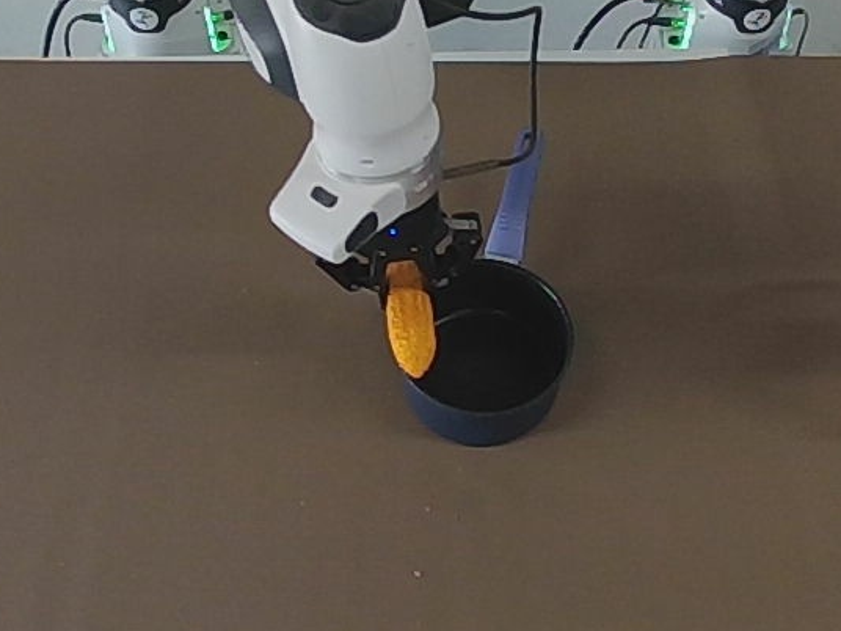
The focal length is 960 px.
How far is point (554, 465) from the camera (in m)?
0.924
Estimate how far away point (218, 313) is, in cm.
101.7
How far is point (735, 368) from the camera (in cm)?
99.1
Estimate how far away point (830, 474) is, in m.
0.921
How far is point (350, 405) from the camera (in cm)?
95.6
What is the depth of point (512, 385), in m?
0.974
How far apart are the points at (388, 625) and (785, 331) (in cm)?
50.5
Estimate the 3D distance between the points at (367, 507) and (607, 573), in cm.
22.7
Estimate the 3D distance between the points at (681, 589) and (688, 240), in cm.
39.0
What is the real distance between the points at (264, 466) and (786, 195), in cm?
65.8
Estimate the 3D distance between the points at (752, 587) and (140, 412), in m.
0.598
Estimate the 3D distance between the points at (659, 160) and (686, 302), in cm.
19.9
